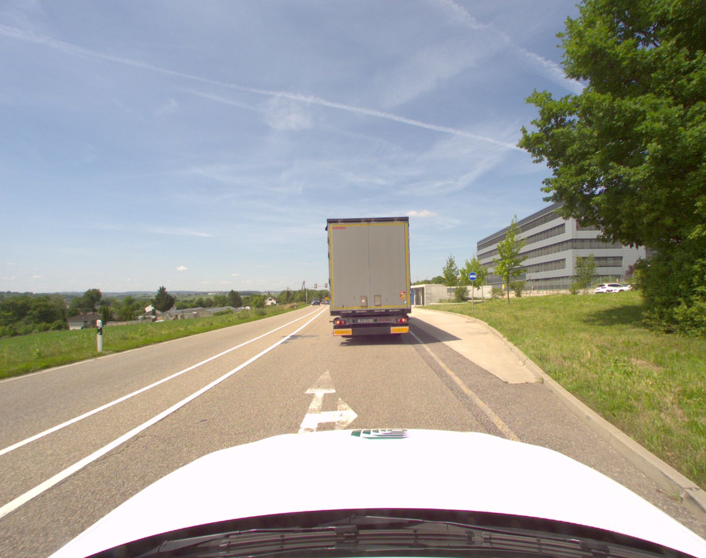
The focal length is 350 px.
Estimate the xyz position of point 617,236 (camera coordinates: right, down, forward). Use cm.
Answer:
(838, -131, 1049)

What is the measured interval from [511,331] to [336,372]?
7.35m

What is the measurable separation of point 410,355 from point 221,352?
5616 millimetres

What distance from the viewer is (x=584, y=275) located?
3842cm

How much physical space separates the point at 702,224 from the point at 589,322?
4.21m

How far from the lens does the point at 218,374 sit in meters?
7.40

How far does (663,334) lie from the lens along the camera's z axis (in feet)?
26.5

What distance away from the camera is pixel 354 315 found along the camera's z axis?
43.2 feet

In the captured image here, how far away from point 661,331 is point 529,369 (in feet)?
16.2

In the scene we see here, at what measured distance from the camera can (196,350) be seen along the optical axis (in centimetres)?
1155

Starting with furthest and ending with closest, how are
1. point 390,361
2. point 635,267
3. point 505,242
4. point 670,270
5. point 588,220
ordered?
point 505,242 > point 588,220 > point 635,267 > point 670,270 > point 390,361

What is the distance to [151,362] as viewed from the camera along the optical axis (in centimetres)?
946

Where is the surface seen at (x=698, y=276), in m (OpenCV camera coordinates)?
(8.19, -0.07, 7.70)

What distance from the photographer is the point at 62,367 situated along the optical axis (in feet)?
31.6

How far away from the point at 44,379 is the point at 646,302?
15.3 meters

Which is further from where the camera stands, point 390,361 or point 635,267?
point 635,267

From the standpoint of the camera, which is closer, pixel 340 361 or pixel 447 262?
pixel 340 361

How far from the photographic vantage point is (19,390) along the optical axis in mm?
7142

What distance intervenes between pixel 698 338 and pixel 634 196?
146 inches

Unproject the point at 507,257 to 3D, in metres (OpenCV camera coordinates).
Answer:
(11.66, -1.59, 25.39)

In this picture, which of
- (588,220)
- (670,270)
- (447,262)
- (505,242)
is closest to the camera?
(670,270)

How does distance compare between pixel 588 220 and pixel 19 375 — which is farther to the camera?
pixel 588 220

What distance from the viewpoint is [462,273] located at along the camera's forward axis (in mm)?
34365
